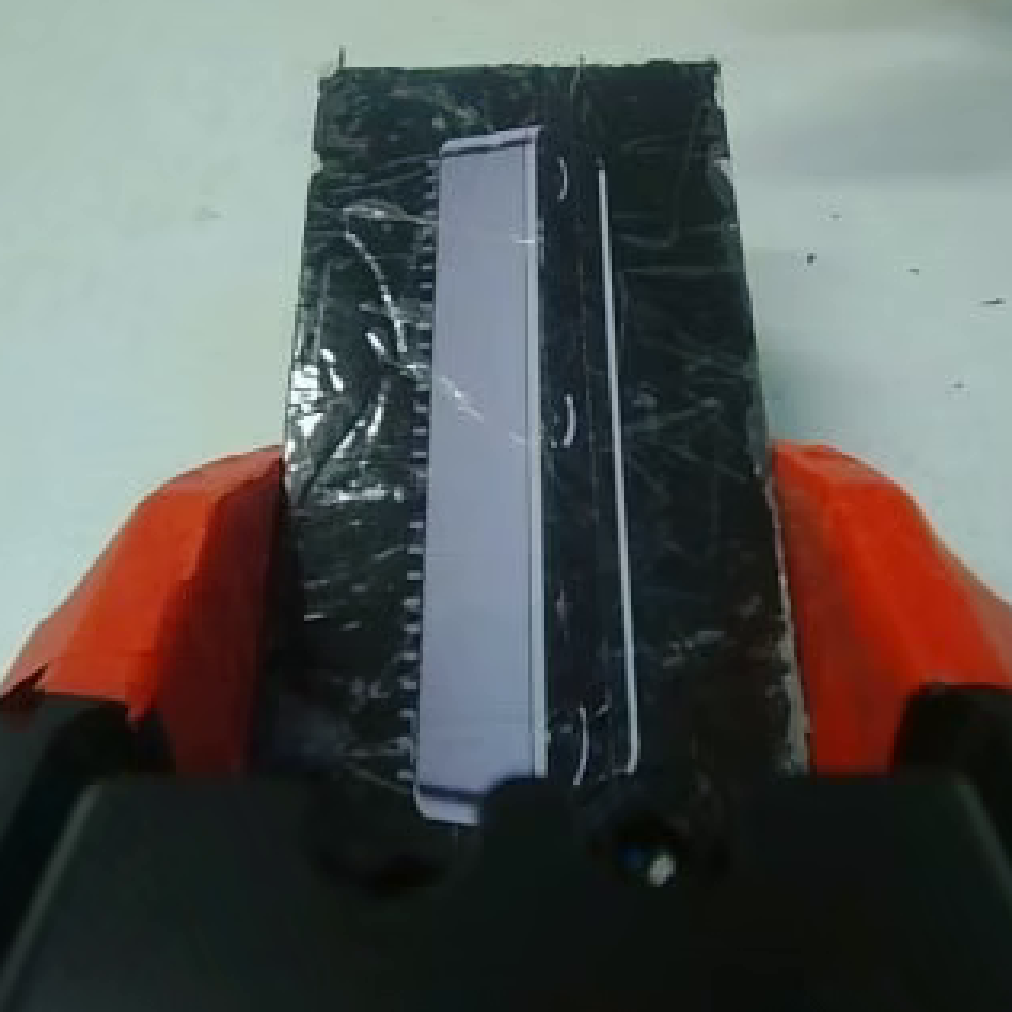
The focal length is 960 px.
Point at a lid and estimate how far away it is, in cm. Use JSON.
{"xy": [526, 446], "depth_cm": 11.7}
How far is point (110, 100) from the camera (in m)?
0.198
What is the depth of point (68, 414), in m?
0.150
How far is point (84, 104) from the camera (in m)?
0.197
